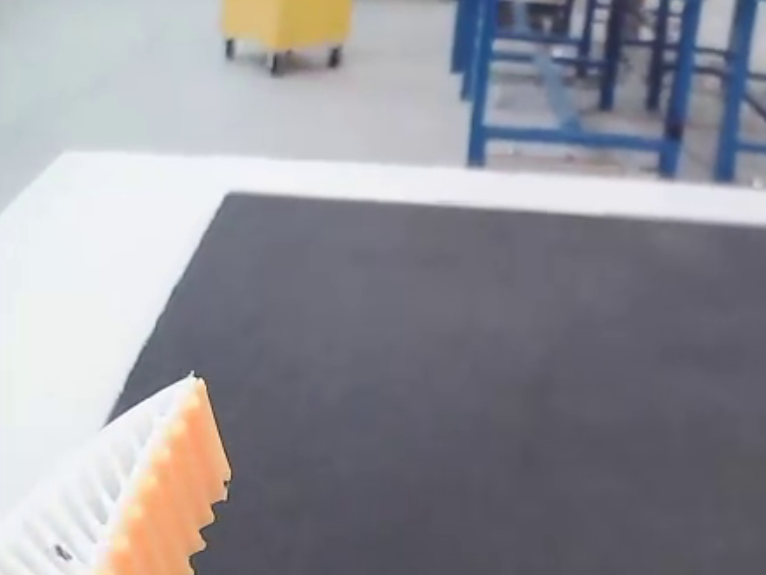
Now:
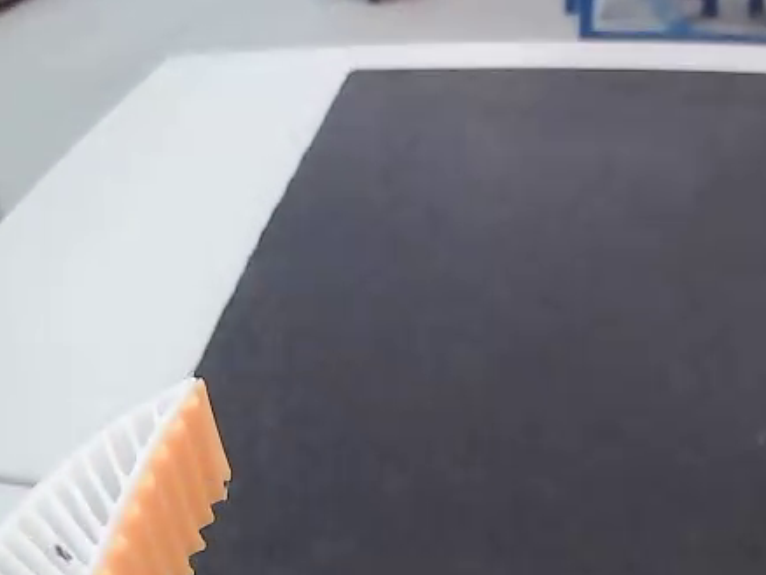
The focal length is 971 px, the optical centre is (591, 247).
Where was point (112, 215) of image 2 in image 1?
[6, 333]
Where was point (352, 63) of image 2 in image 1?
[232, 180]
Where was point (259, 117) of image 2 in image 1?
[146, 236]
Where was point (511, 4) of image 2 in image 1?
[410, 86]
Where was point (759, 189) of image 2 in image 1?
[619, 354]
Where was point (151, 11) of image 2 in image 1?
[63, 63]
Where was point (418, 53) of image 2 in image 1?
[302, 173]
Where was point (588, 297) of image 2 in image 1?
[440, 470]
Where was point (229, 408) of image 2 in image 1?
hidden
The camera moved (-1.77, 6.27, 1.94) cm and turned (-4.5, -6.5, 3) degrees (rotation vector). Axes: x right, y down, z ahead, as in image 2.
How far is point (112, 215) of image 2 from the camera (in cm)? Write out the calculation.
Match in image 1: (6, 333)
Lens distortion: too large to triangulate
Depth ≈ 65.1 cm
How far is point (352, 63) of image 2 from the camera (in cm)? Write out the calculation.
Match in image 1: (232, 180)
Lens distortion: too large to triangulate
Depth ≈ 99.3 cm
